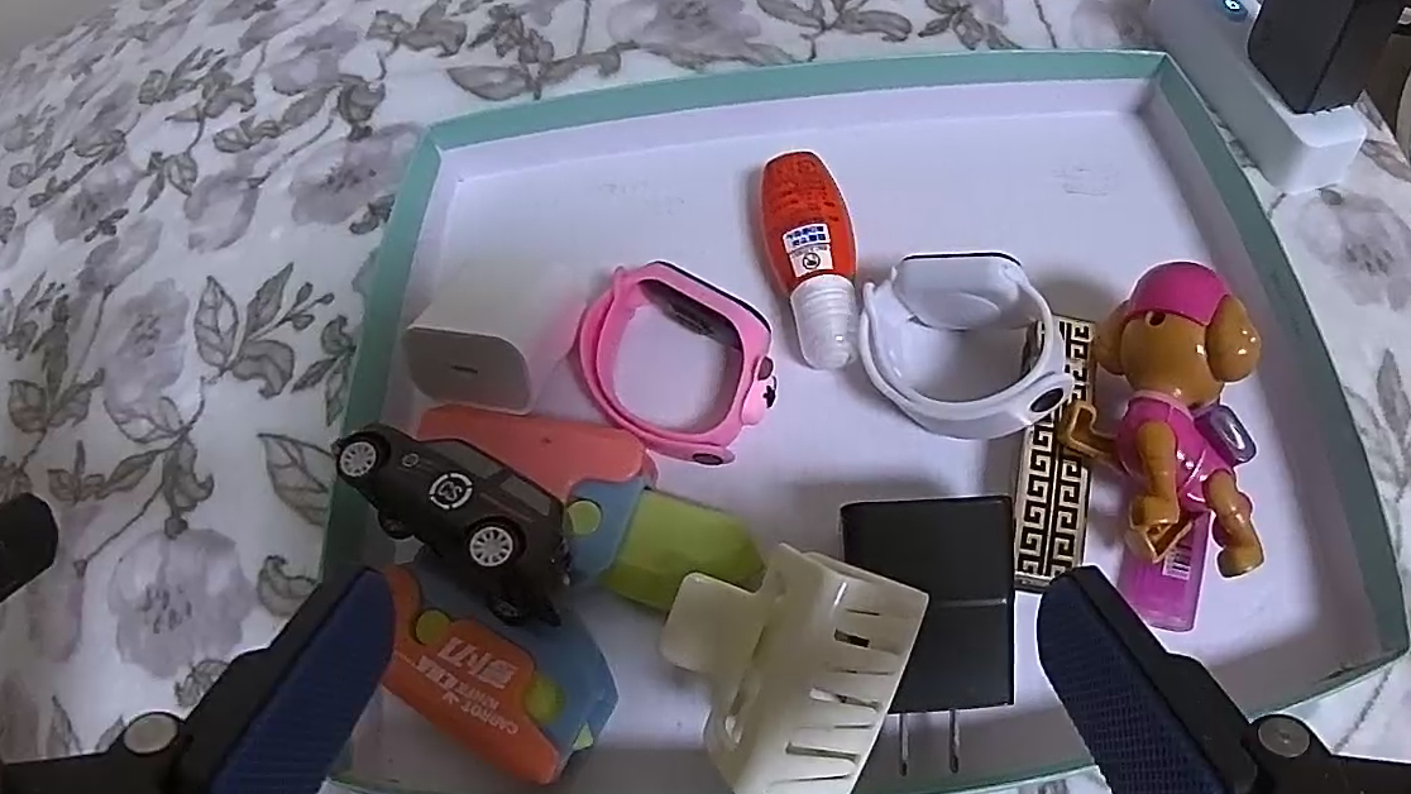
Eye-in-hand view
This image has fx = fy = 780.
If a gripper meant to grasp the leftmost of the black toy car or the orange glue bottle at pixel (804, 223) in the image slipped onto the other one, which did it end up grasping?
The orange glue bottle.

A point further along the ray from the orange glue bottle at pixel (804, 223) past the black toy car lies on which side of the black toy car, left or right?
Left.

